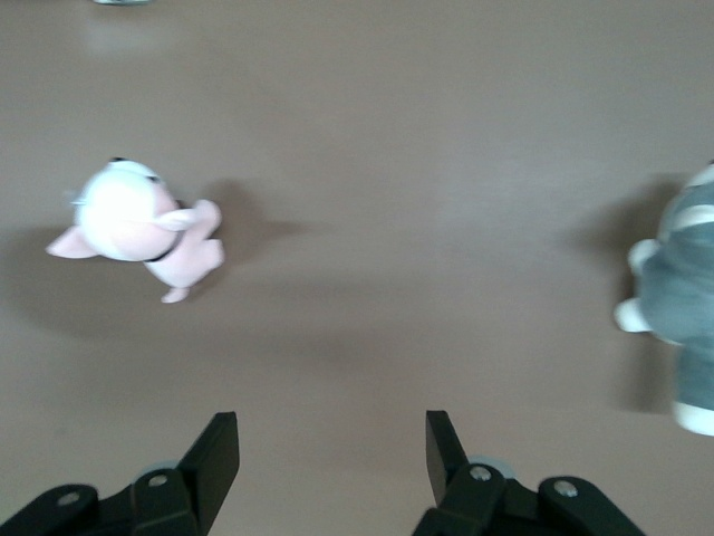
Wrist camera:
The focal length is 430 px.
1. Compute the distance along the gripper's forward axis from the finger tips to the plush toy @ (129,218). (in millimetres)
309
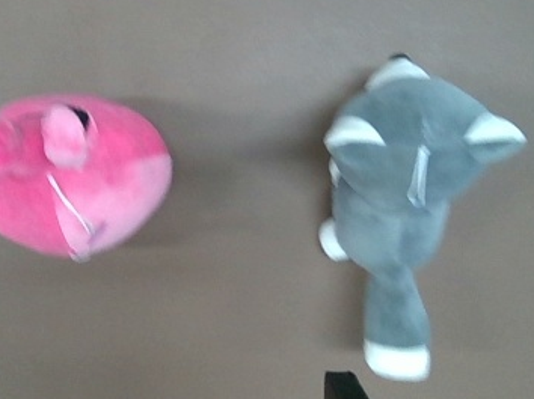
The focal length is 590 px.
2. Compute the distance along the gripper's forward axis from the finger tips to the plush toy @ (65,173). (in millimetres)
295
